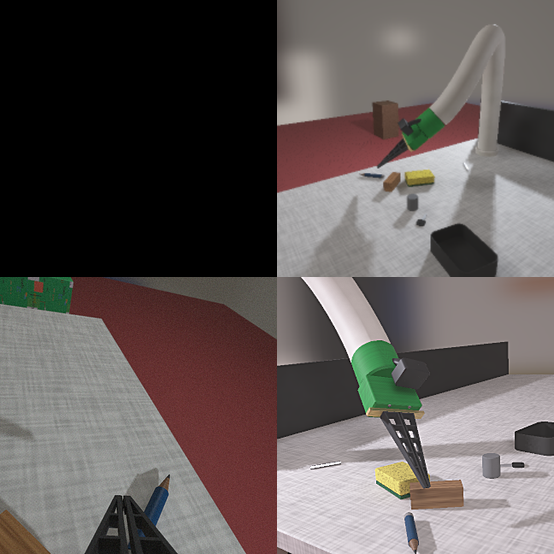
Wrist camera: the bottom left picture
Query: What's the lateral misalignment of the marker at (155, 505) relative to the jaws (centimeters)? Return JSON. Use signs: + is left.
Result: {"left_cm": -2.9}
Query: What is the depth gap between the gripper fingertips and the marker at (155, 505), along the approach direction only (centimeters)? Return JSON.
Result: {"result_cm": 4.5}
